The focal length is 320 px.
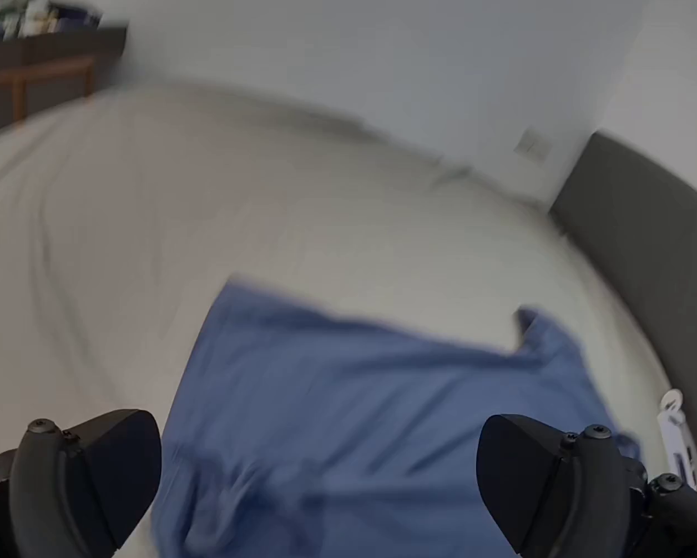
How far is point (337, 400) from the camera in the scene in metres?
0.318

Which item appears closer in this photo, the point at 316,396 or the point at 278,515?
the point at 278,515

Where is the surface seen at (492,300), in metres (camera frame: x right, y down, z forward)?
(0.277, 0.043, 0.570)

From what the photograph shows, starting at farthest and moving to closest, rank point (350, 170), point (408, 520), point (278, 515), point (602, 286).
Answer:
point (602, 286)
point (350, 170)
point (408, 520)
point (278, 515)

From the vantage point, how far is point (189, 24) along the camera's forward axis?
94.9 cm

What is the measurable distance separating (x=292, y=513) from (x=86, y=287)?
330mm

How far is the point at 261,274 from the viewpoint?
0.416 metres

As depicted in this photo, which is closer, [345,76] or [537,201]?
[345,76]

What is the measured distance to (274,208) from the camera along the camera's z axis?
1.788 ft

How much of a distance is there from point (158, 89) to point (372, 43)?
864 millimetres

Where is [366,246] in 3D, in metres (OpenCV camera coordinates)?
(0.032, -0.056, 0.554)

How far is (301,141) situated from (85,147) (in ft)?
1.909

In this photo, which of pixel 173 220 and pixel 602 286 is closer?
pixel 173 220

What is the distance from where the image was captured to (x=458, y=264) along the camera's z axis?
627mm

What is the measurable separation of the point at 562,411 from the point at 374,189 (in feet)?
2.063

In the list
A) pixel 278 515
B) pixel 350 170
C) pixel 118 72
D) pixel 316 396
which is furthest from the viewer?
pixel 118 72

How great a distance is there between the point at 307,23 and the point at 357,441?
1382mm

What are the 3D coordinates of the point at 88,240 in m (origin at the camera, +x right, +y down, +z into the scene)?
(-0.356, -0.049, 0.334)

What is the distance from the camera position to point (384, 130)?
1270mm

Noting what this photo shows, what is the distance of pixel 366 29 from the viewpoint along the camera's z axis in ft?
3.274

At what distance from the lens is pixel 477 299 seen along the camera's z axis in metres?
0.553

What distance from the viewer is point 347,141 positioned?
1010 mm

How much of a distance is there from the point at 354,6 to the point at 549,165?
45.17 inches
